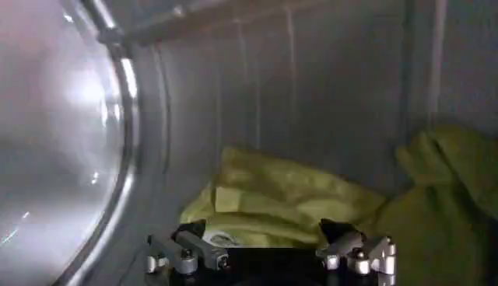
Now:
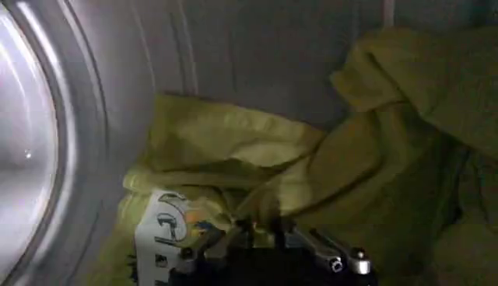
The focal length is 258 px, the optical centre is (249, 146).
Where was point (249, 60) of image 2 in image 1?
[314, 132]
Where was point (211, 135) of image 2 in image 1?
[276, 187]
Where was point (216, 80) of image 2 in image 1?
[284, 143]
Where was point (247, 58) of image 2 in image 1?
[313, 131]
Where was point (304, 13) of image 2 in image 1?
[364, 105]
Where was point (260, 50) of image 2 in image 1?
[324, 126]
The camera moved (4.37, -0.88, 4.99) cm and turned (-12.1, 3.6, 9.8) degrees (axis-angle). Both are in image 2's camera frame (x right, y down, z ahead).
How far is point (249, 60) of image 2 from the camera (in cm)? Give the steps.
In image 1: (314, 132)
Lens distortion: small
With the camera's turn undone = (314, 132) rotated by (12.1, -3.6, -9.8) degrees = (291, 67)
Disparity in x = 291 - 249 = 42 px
Pixels from centre = 291 - 249 = 42 px
Depth = (focal length × move right - pixels from centre × move ahead) / disparity = (258 × 4.37 - 42 × 4.99) / 42 = (1127.46 - 209.58) / 42 = 917.88 / 42 = 21.9 cm
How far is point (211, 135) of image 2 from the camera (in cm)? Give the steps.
In image 1: (276, 187)
Lens distortion: small
With the camera's turn undone = (276, 187) rotated by (12.1, -3.6, -9.8) degrees = (261, 129)
Disparity in x = 261 - 211 = 50 px
Pixels from centre = 261 - 249 = 12 px
Depth = (focal length × move right - pixels from centre × move ahead) / disparity = (258 × 4.37 - 12 × 4.99) / 50 = (1127.46 - 59.88) / 50 = 1067.58 / 50 = 21.4 cm
